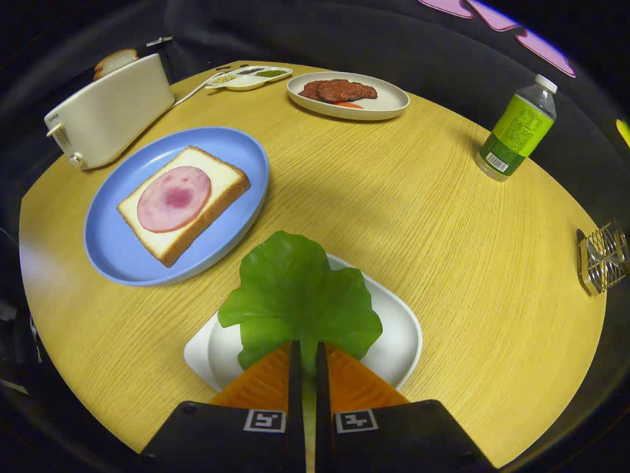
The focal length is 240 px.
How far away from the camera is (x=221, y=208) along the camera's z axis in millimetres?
203

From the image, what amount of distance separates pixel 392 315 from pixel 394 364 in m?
0.043

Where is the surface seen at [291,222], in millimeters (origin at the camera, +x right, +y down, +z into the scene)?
(-21, -15, 221)

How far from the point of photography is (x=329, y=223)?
221 mm

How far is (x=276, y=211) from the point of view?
228 mm

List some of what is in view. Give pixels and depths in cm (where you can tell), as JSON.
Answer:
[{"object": "leafy greens", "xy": [298, 295], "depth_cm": 15.4}, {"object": "toaster", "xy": [109, 113]}, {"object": "blue plate", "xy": [120, 251], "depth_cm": 18.1}, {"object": "white tray", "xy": [402, 341], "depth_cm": 15.2}]

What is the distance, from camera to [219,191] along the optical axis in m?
0.198

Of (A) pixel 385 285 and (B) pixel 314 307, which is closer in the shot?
(B) pixel 314 307

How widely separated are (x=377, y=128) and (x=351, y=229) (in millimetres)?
200

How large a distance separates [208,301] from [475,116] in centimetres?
60.5

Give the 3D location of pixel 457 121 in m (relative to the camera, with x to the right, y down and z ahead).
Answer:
(0.264, -0.252, 0.348)

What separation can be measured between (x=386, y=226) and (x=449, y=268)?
0.074 m

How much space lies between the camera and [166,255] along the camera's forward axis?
0.559ft

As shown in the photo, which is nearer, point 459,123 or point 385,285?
point 385,285

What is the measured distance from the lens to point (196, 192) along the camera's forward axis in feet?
0.640

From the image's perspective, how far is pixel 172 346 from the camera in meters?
0.156

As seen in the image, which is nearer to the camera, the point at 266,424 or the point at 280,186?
the point at 266,424

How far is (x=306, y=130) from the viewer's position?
30.0 centimetres
